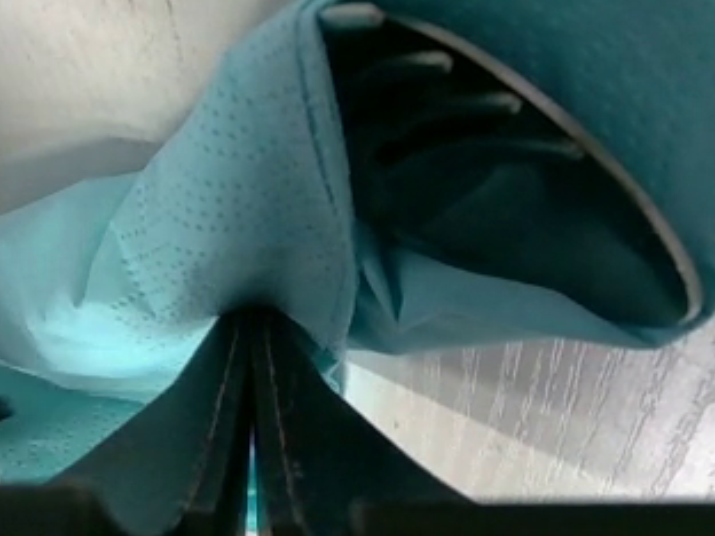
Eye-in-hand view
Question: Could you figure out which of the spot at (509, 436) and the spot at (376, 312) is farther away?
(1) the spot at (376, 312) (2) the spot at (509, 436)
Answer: 2

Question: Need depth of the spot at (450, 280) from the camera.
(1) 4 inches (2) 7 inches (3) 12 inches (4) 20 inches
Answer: 1

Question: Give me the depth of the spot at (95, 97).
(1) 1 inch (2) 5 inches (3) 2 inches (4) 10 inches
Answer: 2

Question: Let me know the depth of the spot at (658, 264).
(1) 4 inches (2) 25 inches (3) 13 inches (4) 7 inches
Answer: 1

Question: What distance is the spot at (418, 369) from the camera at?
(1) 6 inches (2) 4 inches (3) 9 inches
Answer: 1

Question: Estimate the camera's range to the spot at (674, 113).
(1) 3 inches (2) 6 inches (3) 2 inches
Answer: 1

